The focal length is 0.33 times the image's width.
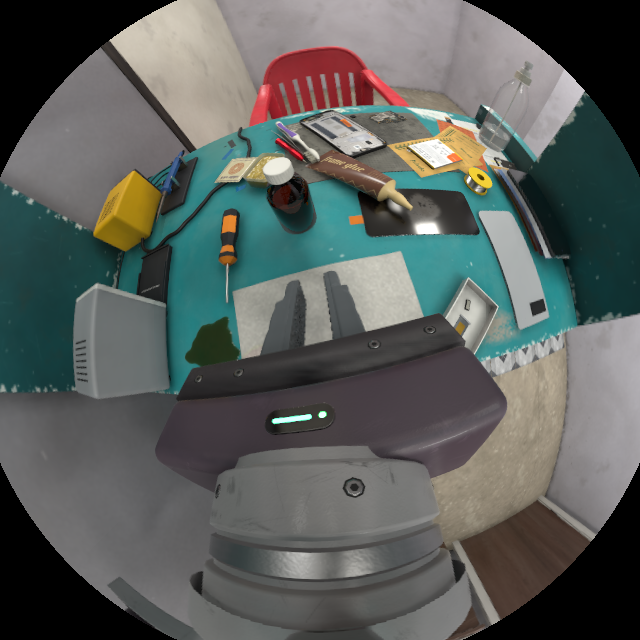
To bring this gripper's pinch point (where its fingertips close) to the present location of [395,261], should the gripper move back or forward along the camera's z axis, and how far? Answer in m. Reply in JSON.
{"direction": "forward", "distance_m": 0.030}

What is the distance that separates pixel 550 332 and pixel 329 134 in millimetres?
456

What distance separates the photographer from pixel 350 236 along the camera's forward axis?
0.23m

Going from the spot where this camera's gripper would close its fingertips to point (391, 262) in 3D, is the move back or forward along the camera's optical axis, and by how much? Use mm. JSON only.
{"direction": "forward", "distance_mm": 30}

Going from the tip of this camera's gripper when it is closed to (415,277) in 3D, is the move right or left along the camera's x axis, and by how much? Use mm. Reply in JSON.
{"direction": "right", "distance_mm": 108}

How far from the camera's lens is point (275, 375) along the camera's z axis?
0.07 metres

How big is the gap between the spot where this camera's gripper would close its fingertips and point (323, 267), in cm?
4.9

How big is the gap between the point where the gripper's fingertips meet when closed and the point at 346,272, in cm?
5.3

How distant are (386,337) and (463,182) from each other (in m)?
0.32

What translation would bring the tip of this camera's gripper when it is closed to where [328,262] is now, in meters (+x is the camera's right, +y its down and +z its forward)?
(0.014, -0.035, 0.041)

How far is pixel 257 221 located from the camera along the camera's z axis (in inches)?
9.69

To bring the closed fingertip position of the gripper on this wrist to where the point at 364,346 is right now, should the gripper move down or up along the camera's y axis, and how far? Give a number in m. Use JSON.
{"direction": "down", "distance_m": 0.037}

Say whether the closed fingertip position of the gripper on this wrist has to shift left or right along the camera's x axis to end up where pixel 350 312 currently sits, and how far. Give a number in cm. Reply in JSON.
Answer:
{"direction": "right", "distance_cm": 2.1}

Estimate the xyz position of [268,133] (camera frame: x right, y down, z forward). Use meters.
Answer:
(-0.097, -0.350, 0.279)

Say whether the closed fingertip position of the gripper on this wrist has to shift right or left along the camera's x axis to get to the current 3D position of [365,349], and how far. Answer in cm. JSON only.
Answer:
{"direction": "right", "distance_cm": 2.0}

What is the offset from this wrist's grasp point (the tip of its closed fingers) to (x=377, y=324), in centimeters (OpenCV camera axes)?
(6.3, 3.2, 2.4)

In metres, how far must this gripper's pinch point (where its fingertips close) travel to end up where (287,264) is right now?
0.07

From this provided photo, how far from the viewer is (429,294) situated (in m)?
0.20

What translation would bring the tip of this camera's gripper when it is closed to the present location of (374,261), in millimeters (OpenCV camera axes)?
(63, -35, 33)

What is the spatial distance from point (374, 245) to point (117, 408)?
55.0 centimetres
